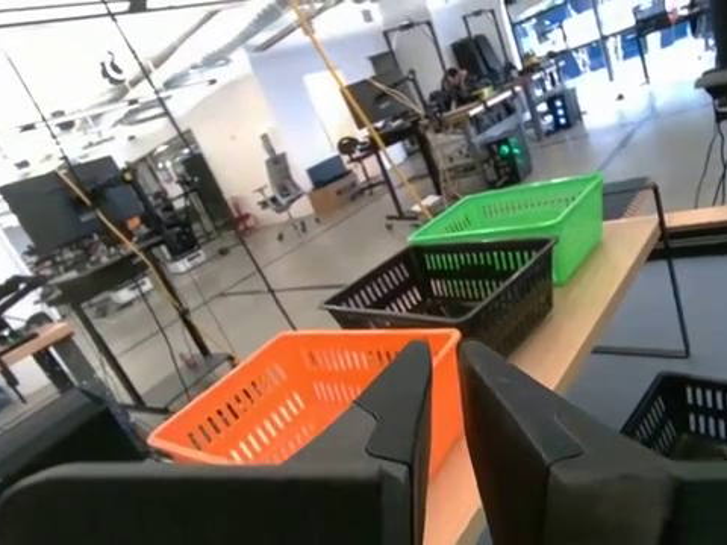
1. Looking at this photo, is the shelf at (595, 295) or point (138, 96) farther from where the picture was taken?
Point (138, 96)
2. For this photo, is point (308, 76) or point (18, 285) closer to the camera?
Point (18, 285)
3. Which object, point (0, 246) or point (194, 99), has more distance to the camera?
Point (194, 99)
4. Compute the depth of point (256, 318) in camera coordinates.
About 369 cm
5. Where along the depth axis is point (18, 329), counting from the camera?
About 245 cm
